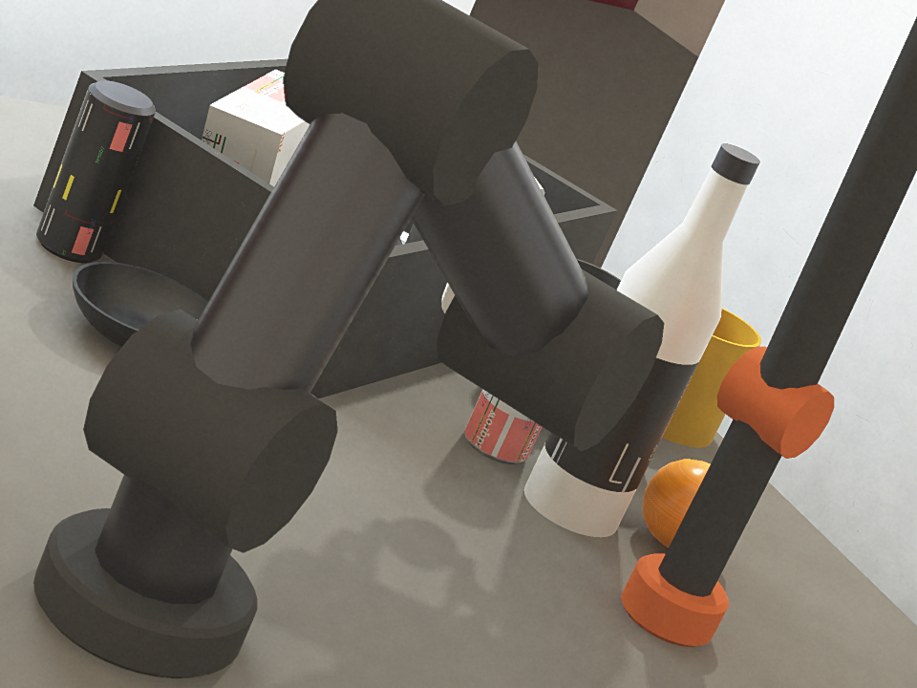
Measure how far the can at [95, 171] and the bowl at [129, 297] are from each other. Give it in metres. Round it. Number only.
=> 0.1
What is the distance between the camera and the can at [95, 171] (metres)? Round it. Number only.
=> 1.7
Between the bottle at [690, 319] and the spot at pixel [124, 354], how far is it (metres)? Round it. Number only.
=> 0.5
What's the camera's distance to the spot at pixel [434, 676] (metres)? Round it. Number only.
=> 1.4
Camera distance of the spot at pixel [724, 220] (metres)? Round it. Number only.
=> 1.6
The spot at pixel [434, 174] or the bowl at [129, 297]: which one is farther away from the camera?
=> bowl at [129, 297]
